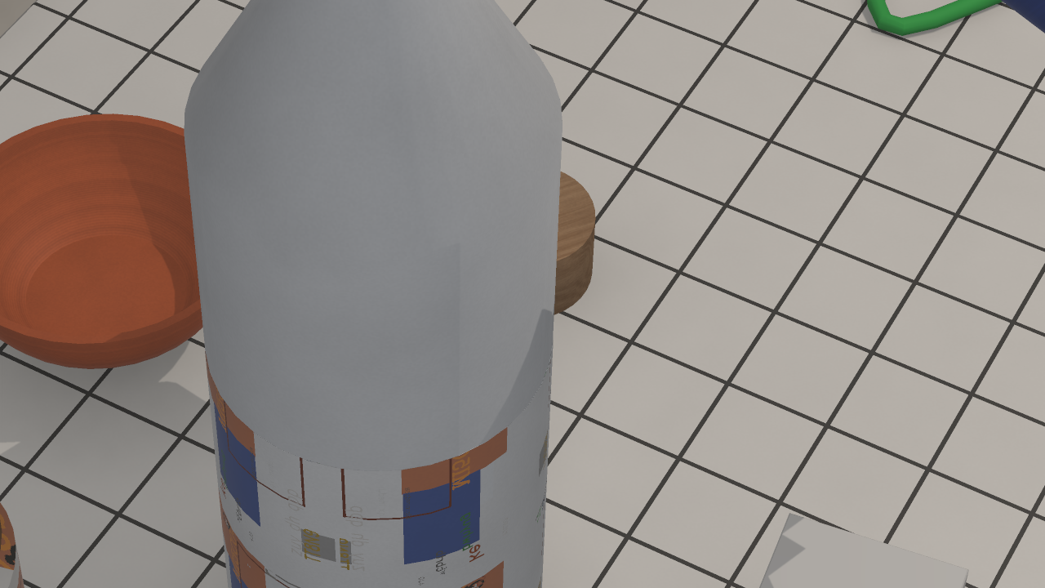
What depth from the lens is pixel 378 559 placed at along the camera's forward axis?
0.717 metres

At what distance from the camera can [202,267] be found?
0.676 meters

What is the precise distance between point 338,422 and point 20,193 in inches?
11.37

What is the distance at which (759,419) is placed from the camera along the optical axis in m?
0.902

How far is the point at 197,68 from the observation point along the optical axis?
1001mm

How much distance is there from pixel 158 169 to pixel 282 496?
0.834 ft

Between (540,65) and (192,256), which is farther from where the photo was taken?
(192,256)

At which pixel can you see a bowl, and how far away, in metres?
(97, 242), 0.940 metres

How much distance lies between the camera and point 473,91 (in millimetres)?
628

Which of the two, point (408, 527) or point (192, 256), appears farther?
point (192, 256)

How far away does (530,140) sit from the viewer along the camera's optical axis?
2.114ft

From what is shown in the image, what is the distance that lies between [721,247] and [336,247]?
337 millimetres

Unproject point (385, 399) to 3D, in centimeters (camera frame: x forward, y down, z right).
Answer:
(66.9, 2.5, -3.2)

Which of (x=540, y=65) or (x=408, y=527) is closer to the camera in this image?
(x=540, y=65)

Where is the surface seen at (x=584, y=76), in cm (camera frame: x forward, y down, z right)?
(100.2, -7.7, 2.2)

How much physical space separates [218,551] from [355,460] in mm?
188

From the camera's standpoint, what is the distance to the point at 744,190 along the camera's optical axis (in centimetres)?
96.7

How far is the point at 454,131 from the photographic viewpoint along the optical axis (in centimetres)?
62.7
